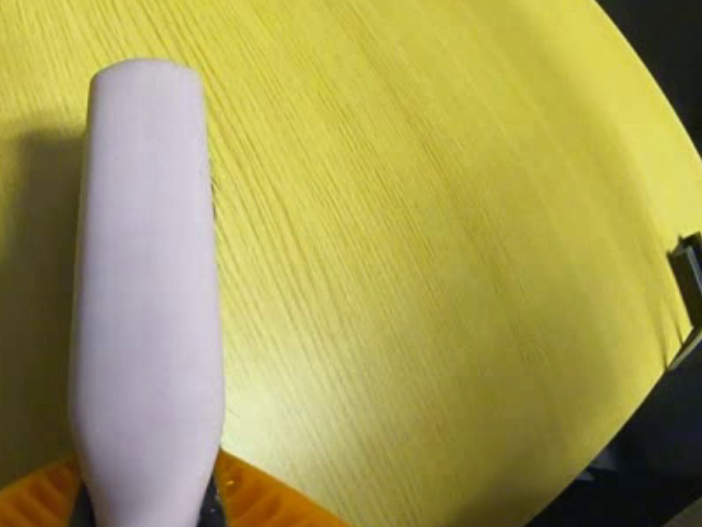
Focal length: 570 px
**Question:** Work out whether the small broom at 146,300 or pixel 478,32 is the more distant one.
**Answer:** Pixel 478,32.

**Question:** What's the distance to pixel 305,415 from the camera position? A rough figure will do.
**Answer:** Approximately 0.20 m.

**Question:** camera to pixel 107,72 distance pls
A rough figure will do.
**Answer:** Approximately 0.12 m.

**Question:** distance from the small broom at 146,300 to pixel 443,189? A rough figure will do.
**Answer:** Approximately 0.18 m.

